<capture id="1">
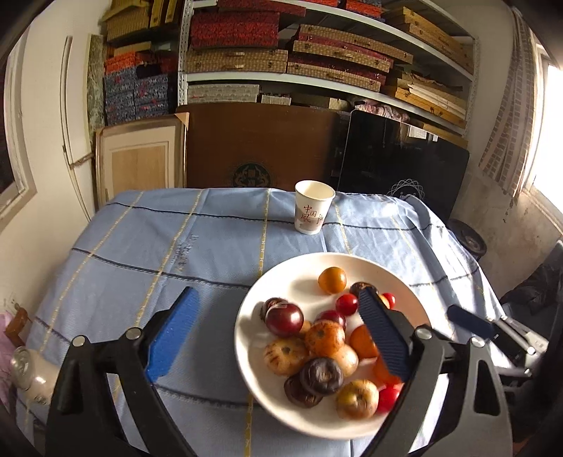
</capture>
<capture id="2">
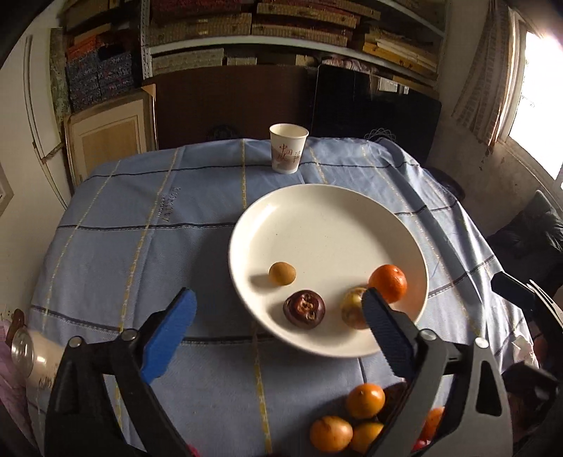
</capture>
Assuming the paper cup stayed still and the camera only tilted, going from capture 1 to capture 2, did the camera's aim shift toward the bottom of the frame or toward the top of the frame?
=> Toward the bottom of the frame.
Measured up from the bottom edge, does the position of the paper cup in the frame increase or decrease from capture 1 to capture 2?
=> Increase.
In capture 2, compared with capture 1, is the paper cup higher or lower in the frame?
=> Higher.
